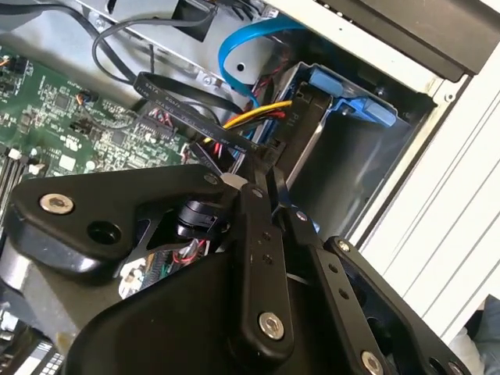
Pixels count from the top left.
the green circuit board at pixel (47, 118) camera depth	28.9 centimetres.
